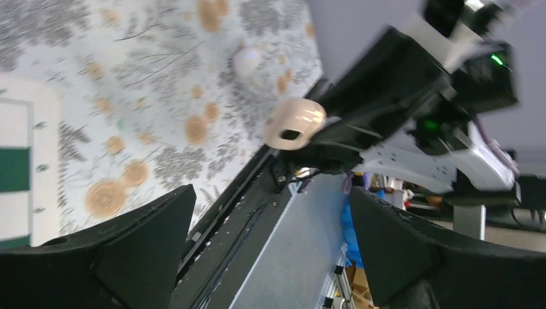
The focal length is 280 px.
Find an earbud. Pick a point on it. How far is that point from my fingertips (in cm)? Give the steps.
Where the fingertips would meet: at (270, 192), depth ~ 14.9 cm
Earbud: at (296, 120), depth ~ 21.8 cm
Ahead = object depth - fingertip depth = 21.8 - 14.9 = 6.9 cm
Right of the fingertips ~ 2.0 cm
Down from the fingertips ~ -4.8 cm
Total distance = sqrt(ahead**2 + right**2 + down**2) = sqrt(6.9**2 + 2.0**2 + (-4.8)**2) = 8.6 cm
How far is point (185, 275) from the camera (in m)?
0.375
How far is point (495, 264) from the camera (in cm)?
5.0
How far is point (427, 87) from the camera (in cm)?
23.3
